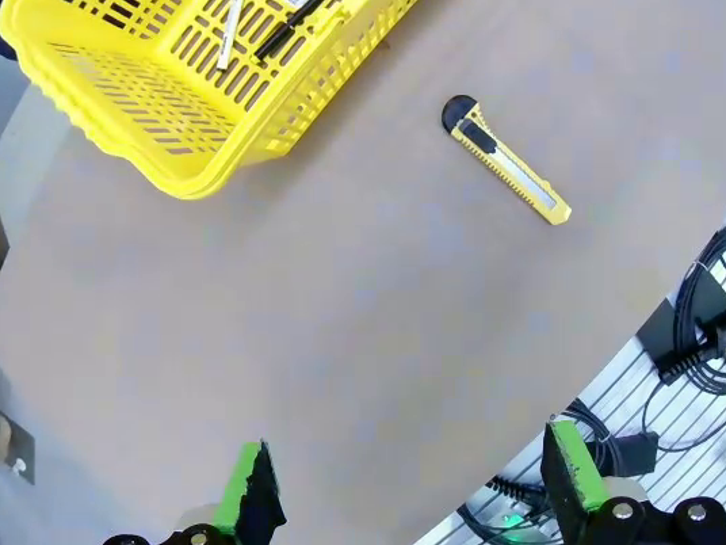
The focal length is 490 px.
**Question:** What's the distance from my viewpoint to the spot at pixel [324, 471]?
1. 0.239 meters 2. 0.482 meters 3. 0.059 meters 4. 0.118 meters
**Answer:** 2

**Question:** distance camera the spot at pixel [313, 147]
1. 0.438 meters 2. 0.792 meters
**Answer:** 1

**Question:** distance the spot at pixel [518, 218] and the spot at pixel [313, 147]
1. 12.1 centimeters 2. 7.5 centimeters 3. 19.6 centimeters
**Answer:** 3

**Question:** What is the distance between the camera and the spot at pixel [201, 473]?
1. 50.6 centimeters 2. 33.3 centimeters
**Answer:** 1

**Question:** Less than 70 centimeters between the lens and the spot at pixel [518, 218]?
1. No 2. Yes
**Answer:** 2

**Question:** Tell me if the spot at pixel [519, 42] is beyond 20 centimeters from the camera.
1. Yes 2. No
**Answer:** 1

